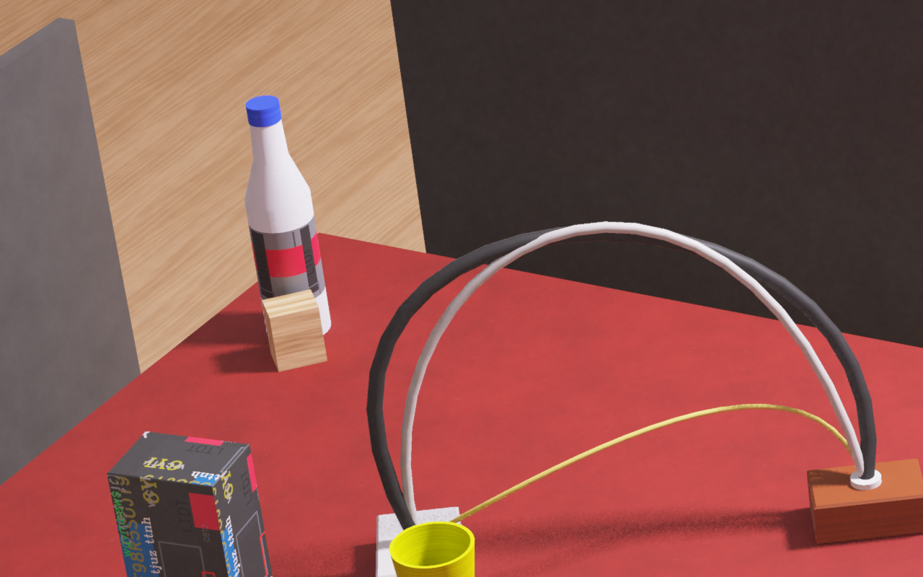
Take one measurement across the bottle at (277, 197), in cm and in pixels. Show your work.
True size: about 18.6 cm
Opposite edges: (261, 95), (293, 293)
Apparent size = sqrt((293 - 261)^2 + (293 - 95)^2) = 201 px
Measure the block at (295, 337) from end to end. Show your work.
True size: about 6.6 cm
Opposite edges: (288, 294), (300, 367)
Apparent size = sqrt((300 - 288)^2 + (367 - 294)^2) = 74 px
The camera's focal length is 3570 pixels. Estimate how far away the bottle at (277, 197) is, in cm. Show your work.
Distance from the camera = focal length * true size / apparent size = 3570 * 18.6 / 201 = 330.4 cm
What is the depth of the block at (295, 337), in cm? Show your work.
Distance from the camera = focal length * true size / apparent size = 3570 * 6.6 / 74 = 318.4 cm
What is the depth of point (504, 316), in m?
3.264
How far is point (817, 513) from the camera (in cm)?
284.9
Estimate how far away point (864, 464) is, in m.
2.863
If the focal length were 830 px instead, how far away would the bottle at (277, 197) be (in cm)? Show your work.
Distance from the camera = focal length * true size / apparent size = 830 * 18.6 / 201 = 76.8 cm
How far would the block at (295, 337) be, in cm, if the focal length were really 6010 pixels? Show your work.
Distance from the camera = focal length * true size / apparent size = 6010 * 6.6 / 74 = 536.0 cm
